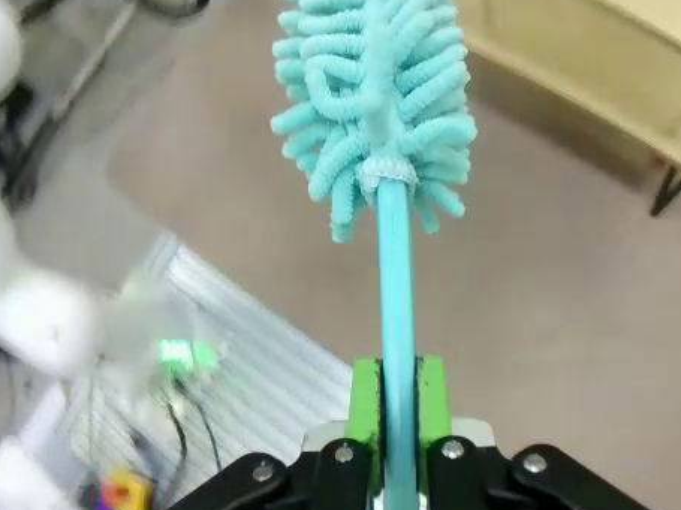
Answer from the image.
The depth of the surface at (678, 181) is 23.8 in.
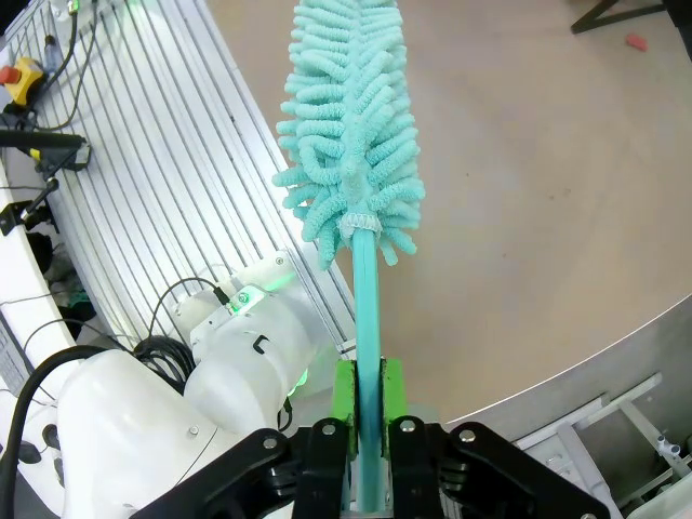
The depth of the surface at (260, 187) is 22.9 in.
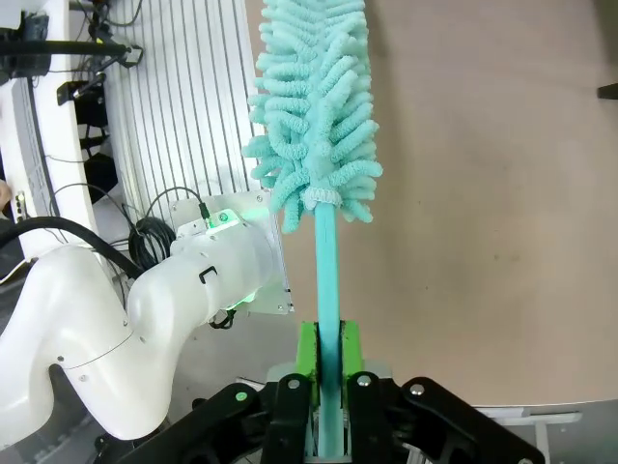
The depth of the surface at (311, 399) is 3.9 in.
